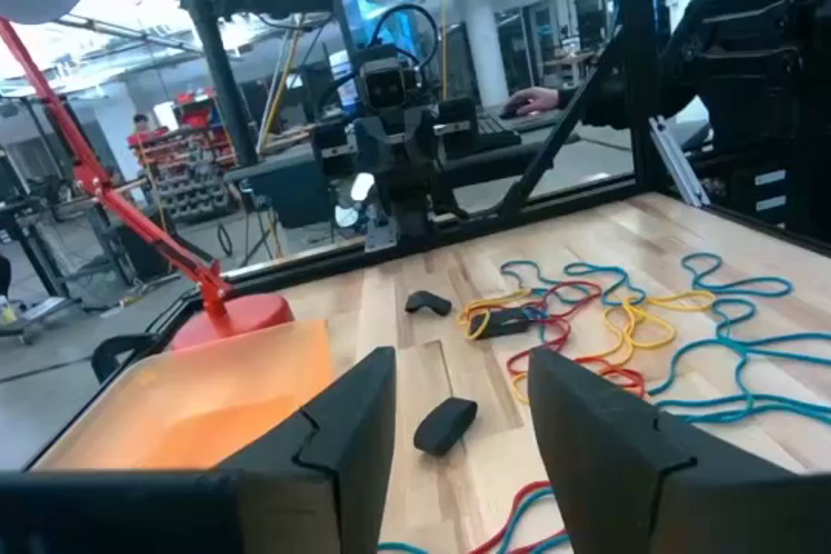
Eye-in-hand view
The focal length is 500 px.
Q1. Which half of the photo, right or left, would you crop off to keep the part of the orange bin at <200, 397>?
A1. right

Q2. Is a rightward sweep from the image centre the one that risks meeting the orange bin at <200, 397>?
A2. no

